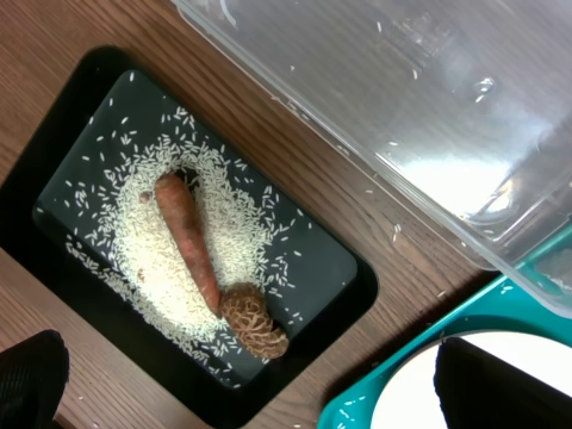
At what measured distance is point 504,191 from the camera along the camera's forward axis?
11.62 inches

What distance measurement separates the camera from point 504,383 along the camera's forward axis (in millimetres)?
75

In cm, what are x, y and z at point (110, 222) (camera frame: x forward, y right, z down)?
(32.0, -15.1, 0.7)

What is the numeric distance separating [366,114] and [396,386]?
216 millimetres

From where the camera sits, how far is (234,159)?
304 millimetres

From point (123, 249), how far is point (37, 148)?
0.105 metres

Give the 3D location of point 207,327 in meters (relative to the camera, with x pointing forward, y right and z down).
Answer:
(0.332, -0.068, 0.098)

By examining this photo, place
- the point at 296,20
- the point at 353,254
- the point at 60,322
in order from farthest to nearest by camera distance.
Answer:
the point at 60,322 > the point at 353,254 > the point at 296,20

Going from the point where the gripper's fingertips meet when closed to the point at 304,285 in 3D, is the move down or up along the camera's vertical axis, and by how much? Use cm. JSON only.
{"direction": "down", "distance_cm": 2.4}

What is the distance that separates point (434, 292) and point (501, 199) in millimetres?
86

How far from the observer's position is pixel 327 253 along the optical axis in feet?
1.035

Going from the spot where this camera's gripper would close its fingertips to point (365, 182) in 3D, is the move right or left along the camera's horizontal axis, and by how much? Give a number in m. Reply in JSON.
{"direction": "right", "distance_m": 0.070}

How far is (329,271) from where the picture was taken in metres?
0.318

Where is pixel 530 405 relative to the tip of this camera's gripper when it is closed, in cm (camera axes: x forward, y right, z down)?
(-2.6, 5.0, -0.2)

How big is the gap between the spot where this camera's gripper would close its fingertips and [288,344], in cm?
24.8

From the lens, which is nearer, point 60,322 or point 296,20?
point 296,20

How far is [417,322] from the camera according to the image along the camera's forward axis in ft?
1.059

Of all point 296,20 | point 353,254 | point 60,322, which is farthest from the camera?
point 60,322

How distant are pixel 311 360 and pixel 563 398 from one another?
0.259m

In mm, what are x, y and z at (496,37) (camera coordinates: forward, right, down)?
(277, 144, -121)

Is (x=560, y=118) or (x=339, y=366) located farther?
(x=339, y=366)

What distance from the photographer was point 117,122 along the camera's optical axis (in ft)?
0.997

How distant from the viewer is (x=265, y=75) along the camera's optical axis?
291mm

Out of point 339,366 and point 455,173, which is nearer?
point 455,173

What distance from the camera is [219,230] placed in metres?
0.314

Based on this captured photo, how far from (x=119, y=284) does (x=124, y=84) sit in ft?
0.558

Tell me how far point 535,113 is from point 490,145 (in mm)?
35
